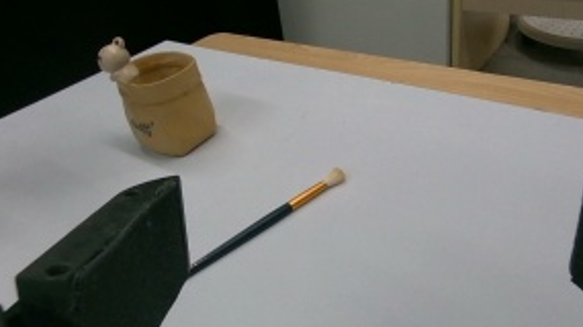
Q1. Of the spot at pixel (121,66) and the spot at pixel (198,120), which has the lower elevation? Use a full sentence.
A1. Of the spot at pixel (121,66) and the spot at pixel (198,120), the spot at pixel (198,120) is lower.

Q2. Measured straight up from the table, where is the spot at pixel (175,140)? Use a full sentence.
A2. Relative to the table, the height of the spot at pixel (175,140) is 1.9 centimeters.

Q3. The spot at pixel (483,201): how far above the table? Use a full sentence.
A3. Relative to the table, the height of the spot at pixel (483,201) is 0.0 centimeters.

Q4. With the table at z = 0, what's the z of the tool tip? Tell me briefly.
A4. The fingertips are 14.5 centimeters off the table.

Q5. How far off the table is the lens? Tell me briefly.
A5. The lens's height over the table is 22.0 centimeters.

